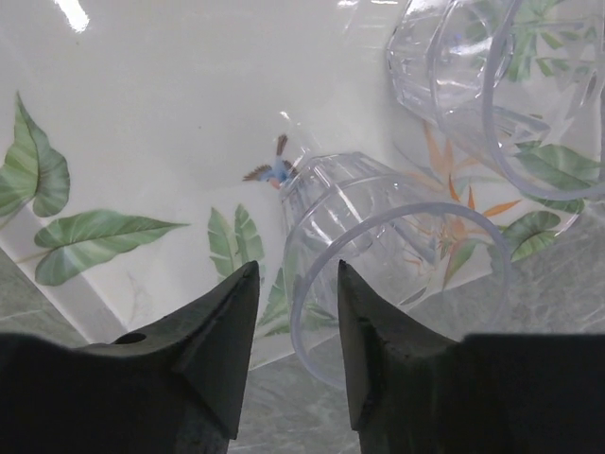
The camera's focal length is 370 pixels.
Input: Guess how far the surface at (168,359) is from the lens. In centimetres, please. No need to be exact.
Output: Roughly 6 cm
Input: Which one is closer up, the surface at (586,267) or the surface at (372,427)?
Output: The surface at (372,427)
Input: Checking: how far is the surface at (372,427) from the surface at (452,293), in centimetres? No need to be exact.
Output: Roughly 22 cm
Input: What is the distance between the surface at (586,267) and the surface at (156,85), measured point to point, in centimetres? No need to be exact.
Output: Roughly 32 cm
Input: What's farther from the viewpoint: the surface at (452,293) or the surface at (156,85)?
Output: The surface at (452,293)
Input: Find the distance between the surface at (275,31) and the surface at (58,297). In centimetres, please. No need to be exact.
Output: Roughly 17 cm
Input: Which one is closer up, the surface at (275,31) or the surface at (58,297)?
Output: The surface at (275,31)
